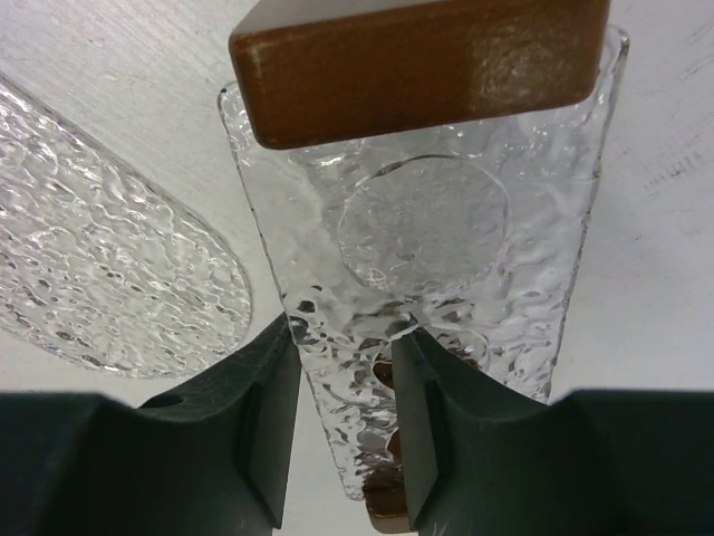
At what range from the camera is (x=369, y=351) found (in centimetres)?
12.8

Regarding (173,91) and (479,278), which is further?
(173,91)

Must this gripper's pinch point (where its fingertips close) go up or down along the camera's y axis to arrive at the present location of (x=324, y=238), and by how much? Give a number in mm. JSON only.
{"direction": "up", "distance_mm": 25}

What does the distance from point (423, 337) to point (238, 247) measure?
10.0 cm

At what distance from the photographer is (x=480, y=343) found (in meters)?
0.126

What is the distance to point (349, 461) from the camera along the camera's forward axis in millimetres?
165

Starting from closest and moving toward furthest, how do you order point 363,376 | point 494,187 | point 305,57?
point 305,57, point 494,187, point 363,376

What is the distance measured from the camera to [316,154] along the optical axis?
9.2 cm

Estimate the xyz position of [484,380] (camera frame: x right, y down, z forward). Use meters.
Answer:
(0.026, 0.023, 0.087)

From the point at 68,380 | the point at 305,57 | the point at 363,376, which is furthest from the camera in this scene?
the point at 68,380

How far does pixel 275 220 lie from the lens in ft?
0.332

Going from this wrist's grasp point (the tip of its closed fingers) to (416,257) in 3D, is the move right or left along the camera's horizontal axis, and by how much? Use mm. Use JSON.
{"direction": "right", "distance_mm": 18}

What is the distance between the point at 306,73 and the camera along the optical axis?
0.067m

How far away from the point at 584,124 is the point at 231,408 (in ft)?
0.276

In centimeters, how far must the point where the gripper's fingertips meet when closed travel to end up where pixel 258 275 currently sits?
6.1

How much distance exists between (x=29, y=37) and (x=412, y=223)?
0.131 metres

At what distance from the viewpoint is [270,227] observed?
10.2cm

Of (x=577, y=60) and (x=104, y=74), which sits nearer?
(x=577, y=60)

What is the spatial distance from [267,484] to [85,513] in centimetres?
6.1

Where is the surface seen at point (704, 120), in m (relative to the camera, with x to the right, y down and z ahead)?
(0.124, -0.052, 0.155)

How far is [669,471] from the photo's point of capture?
0.030 meters

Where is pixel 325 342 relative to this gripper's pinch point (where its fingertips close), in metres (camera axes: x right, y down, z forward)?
(-0.005, 0.003, -0.024)

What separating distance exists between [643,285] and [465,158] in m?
0.163

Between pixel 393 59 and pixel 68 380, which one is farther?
pixel 68 380

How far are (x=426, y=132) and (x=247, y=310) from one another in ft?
0.472

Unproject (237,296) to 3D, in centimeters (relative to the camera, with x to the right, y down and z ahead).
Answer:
(-5.4, 1.4, 20.1)

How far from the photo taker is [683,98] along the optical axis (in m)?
0.150
